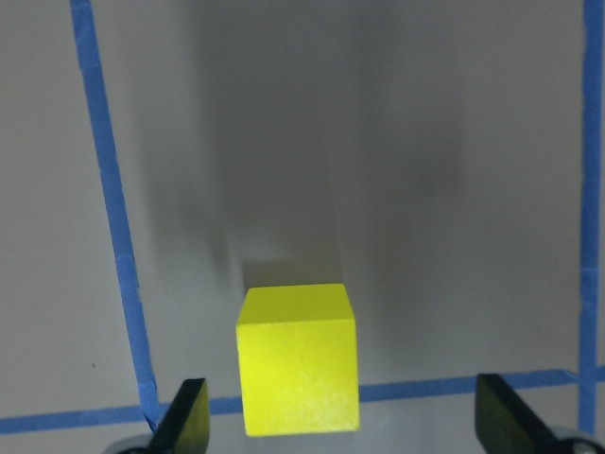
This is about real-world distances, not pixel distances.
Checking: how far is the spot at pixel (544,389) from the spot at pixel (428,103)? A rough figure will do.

7 inches

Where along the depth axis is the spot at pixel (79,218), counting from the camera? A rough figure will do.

9 inches

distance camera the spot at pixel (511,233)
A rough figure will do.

9 inches

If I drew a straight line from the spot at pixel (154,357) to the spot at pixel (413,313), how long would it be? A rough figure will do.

6 inches

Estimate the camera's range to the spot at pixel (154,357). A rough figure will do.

9 inches

